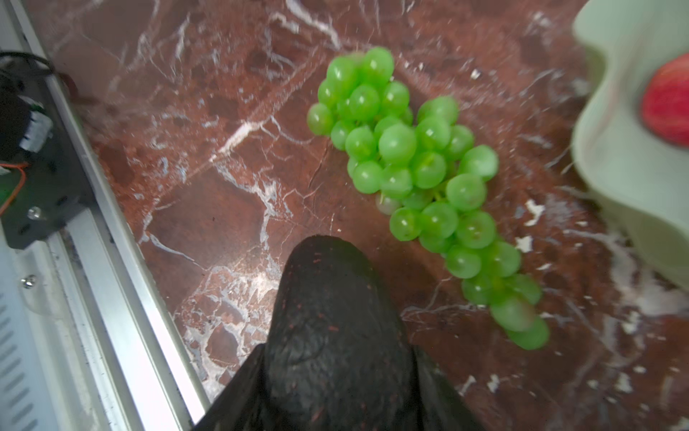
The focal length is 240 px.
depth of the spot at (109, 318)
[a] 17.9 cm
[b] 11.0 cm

[a]

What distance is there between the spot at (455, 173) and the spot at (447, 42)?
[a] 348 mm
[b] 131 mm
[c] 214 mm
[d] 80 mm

[b]

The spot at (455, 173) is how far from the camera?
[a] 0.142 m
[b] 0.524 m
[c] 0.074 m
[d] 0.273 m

[a]

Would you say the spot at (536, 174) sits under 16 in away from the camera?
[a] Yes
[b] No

[a]

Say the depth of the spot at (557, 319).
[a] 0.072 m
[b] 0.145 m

[b]

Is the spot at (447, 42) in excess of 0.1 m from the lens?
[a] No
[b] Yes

[b]

